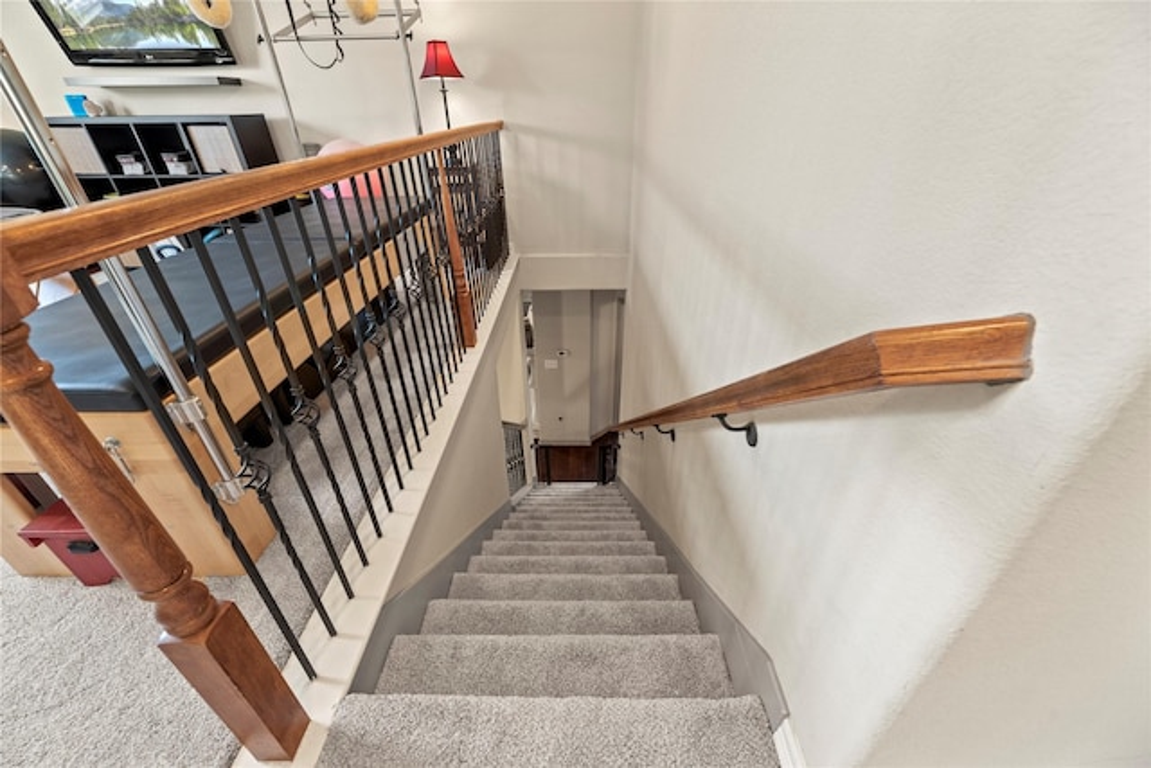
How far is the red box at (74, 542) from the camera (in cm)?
122.8
